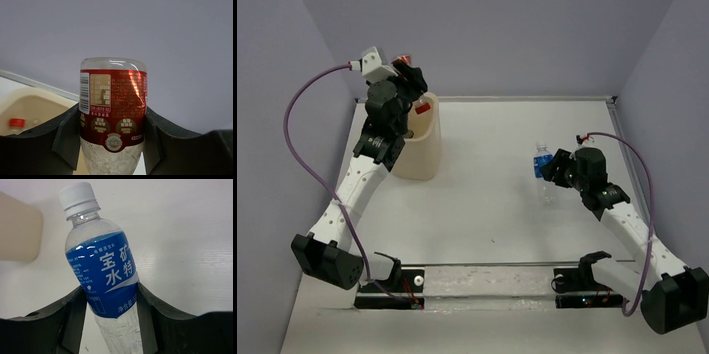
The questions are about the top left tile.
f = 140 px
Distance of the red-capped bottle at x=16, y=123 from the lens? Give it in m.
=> 0.314 m
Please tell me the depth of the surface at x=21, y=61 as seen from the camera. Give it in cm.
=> 53.8 cm
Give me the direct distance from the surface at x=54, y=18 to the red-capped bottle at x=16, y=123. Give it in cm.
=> 30.6 cm
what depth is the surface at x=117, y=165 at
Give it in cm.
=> 9.9 cm
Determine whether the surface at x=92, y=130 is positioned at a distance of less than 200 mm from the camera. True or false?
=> True
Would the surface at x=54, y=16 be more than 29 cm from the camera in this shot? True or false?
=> True
